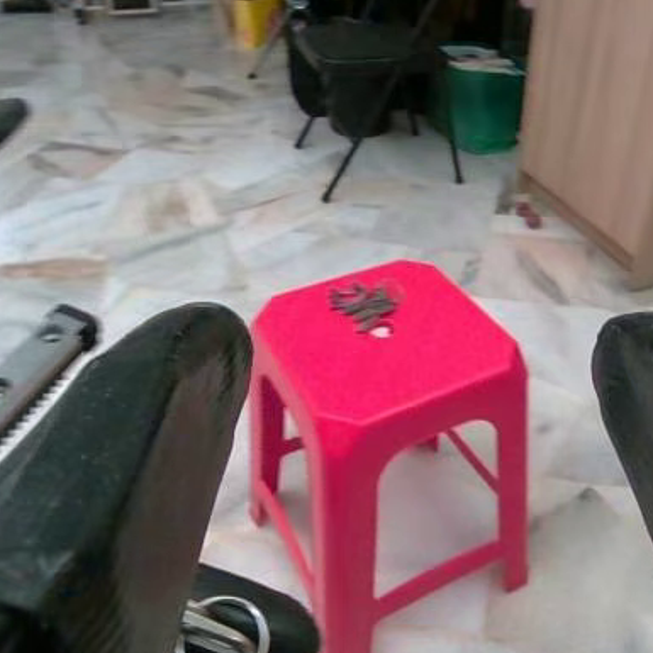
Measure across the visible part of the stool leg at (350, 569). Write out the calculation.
Actual size ≈ 7.2 cm
Edges: (314, 569), (373, 569)
Apparent size = 373 − 314 = 59 px
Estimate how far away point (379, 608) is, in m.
0.869
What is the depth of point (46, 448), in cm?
6.1
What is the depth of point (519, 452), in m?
0.855
